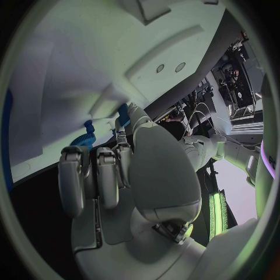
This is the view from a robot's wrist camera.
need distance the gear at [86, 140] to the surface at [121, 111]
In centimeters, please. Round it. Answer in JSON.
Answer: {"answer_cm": 9}
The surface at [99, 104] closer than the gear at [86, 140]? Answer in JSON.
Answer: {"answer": true}
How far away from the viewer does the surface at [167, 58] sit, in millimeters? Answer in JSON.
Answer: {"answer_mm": 74}
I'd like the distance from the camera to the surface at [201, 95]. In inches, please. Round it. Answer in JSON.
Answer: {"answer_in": 38}
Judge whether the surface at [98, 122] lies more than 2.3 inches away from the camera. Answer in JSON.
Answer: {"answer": true}
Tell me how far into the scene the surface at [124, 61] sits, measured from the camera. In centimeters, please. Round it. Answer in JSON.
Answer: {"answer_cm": 6}
